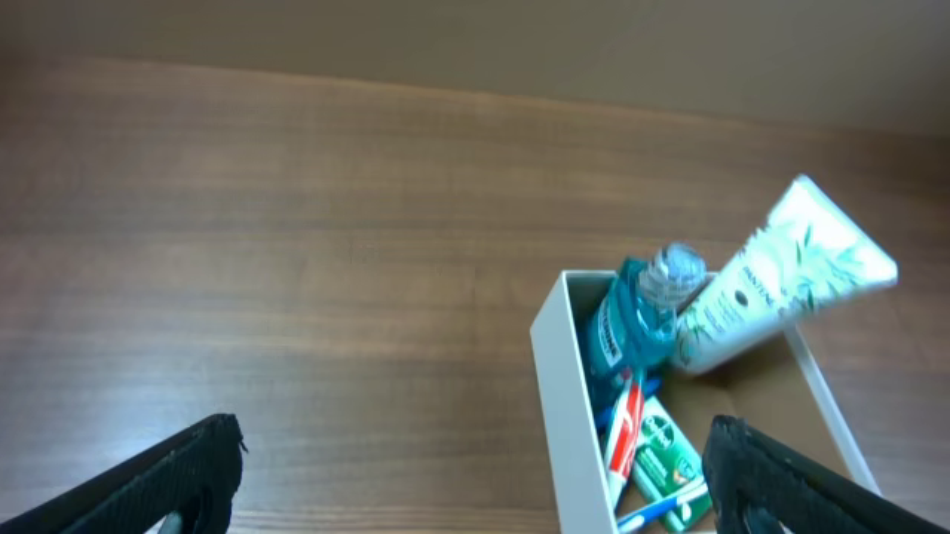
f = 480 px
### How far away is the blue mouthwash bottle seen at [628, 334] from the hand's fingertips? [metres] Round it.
0.25 metres

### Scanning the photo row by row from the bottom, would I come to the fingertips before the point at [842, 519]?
no

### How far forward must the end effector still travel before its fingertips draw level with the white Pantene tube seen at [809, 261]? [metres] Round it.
0.20 metres

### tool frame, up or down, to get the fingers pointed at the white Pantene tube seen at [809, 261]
down

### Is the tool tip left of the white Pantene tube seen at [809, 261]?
yes

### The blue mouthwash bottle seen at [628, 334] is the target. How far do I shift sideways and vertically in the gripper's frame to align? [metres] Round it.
right by 0.10 metres, down by 0.11 metres

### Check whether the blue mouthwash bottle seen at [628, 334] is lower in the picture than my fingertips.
no

